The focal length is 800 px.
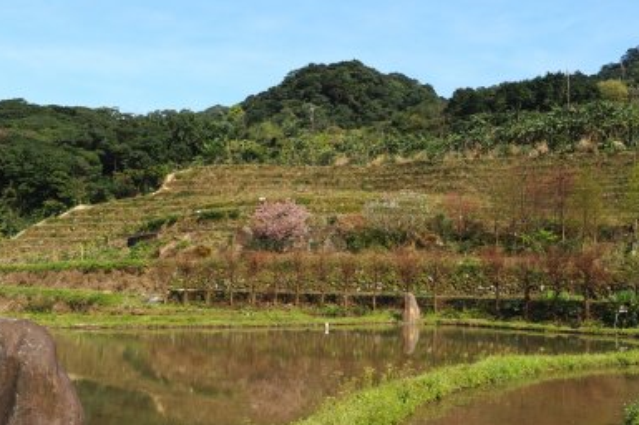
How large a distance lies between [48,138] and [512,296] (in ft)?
193

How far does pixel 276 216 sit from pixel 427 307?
39.3ft

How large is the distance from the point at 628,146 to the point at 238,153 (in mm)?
32514

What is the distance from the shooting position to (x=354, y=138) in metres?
67.6

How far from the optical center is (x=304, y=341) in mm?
24364

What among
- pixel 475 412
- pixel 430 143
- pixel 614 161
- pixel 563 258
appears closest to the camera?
pixel 475 412

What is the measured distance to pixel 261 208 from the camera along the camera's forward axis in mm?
43701

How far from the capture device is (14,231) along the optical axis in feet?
188

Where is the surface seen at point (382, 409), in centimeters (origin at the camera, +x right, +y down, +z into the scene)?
(101, 316, 1279)

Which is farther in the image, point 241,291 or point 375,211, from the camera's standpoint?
point 375,211

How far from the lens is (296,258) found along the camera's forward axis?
34.3 m

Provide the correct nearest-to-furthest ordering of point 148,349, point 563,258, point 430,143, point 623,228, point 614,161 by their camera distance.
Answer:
point 148,349
point 563,258
point 623,228
point 614,161
point 430,143

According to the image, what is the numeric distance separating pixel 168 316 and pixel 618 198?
2547 centimetres

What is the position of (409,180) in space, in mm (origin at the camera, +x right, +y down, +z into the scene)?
(6057, -2179, 53976)

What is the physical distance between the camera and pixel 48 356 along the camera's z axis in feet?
28.4

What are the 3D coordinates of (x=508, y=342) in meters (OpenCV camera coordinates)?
(5.76, 3.97, 24.12)

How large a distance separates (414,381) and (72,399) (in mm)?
7589

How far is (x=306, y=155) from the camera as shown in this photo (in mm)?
64489

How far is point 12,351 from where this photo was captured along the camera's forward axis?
861 centimetres

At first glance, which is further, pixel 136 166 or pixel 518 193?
pixel 136 166

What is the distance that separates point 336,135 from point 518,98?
17371mm

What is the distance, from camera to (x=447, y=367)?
17.0 metres

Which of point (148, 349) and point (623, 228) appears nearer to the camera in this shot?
point (148, 349)
